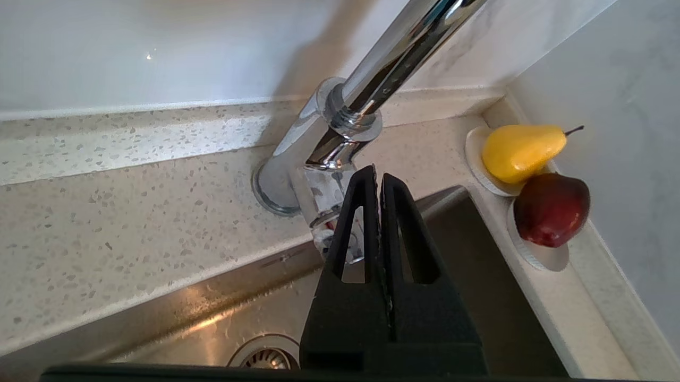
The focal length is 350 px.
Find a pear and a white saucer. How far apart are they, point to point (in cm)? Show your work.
Pear: pixel (523, 152), depth: about 42.5 cm
White saucer: pixel (542, 254), depth: about 42.8 cm
Gap in the image plane: about 13.0 cm
Depth gap = 42.8 - 42.5 = 0.3 cm
Straight-line distance = sqrt(gap in the image plane^2 + depth gap^2) = sqrt(13.0^2 + 0.3^2) = 13.0 cm
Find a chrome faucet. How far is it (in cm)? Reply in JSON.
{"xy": [340, 138], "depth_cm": 21.9}
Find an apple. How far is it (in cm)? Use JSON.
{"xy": [552, 210], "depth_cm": 40.2}
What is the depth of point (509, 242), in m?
0.43
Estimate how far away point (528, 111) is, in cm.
49.2
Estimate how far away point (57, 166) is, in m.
0.21
